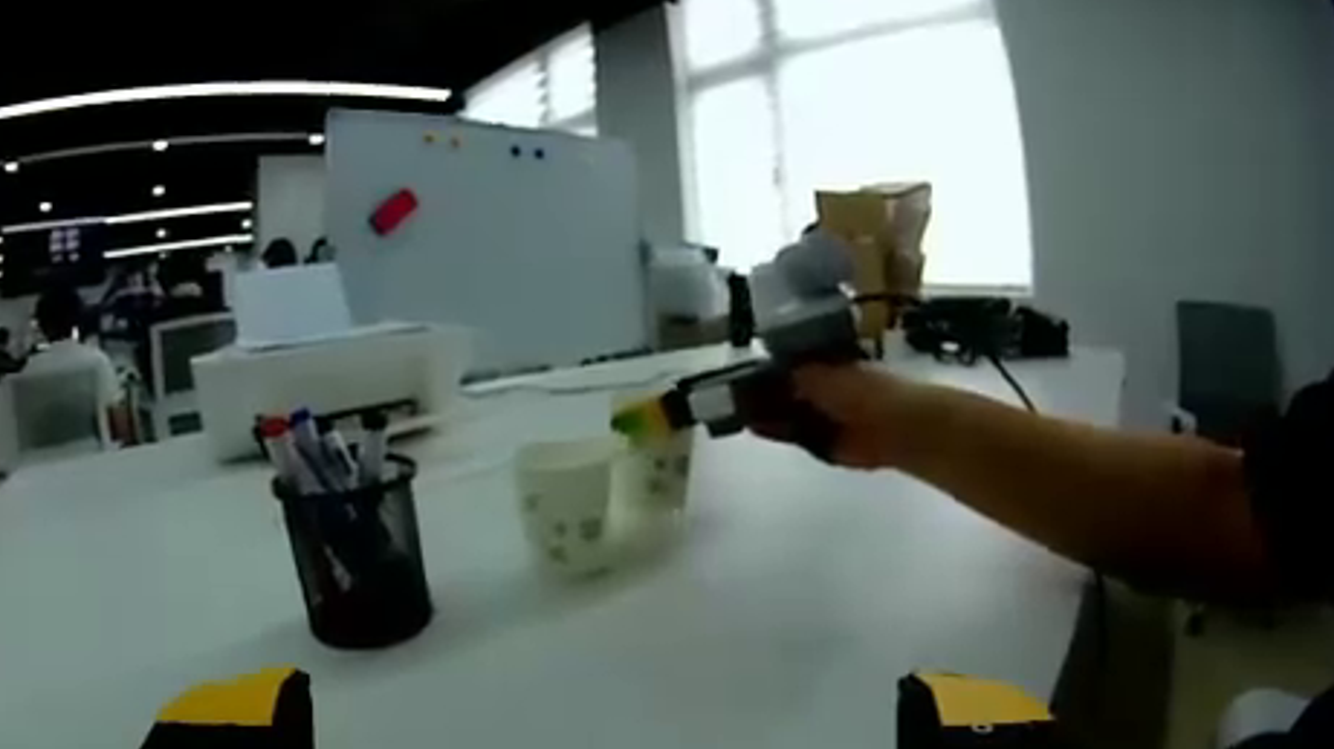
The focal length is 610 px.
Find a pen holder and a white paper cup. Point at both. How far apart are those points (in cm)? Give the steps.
Pen holder: at (354, 539), depth ≈ 30.9 cm
White paper cup: at (559, 475), depth ≈ 37.8 cm
Difference across the image ≈ 11.3 cm
Depth difference = 37.8 - 30.9 = 6.9 cm
Total distance = √(difference across the image² + depth difference²) = √(11.3² + 6.9²) = 13.2 cm
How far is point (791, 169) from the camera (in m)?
2.567
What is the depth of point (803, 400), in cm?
37.6
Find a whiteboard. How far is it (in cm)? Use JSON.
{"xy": [516, 250], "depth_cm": 142.1}
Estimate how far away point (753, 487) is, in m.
0.557
